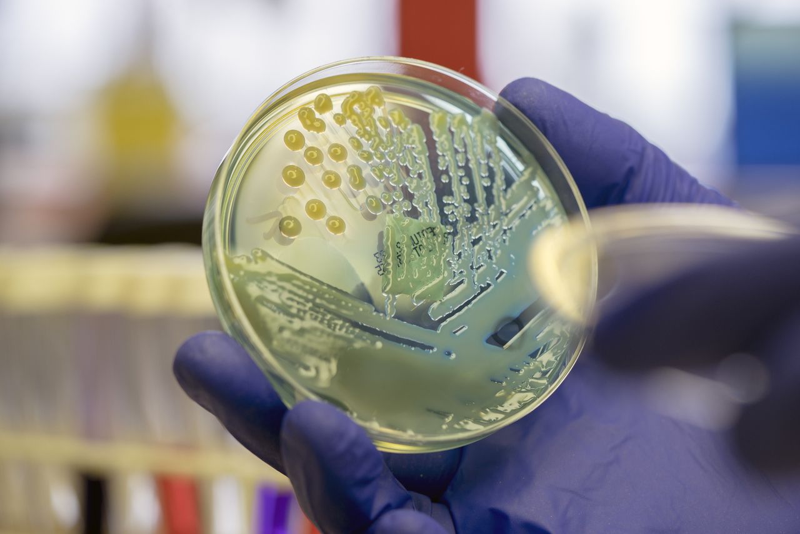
**Which is farther out, the spot at 603,179 or the clear plastic petri dish at 392,250?
(1) the spot at 603,179 (2) the clear plastic petri dish at 392,250**
1

**Would you say the spot at 260,127 or the spot at 637,164 is farther from the camera?
(1) the spot at 637,164 (2) the spot at 260,127**
1

**What's the spatial distance between the clear plastic petri dish at 392,250 and the spot at 260,127?
(1) 41 mm (2) 80 mm**
1

**What distance separates the spot at 259,262 from the camera?
(1) 227 mm (2) 436 mm**
1

